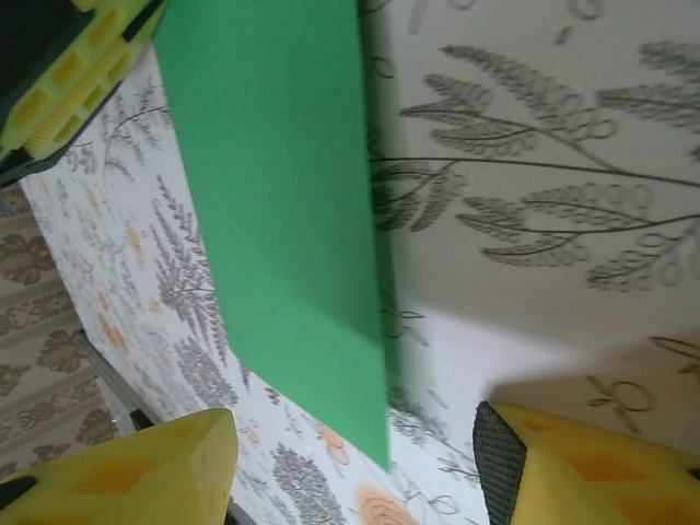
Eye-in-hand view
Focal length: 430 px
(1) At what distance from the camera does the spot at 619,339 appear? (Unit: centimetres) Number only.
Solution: 6.7
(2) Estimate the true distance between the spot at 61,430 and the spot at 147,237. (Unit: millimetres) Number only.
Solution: 580
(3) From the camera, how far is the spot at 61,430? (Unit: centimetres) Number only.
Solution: 62.0
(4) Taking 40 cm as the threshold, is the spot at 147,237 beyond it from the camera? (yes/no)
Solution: No
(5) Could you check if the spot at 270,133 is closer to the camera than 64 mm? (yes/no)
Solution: No
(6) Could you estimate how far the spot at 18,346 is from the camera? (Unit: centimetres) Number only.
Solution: 56.0
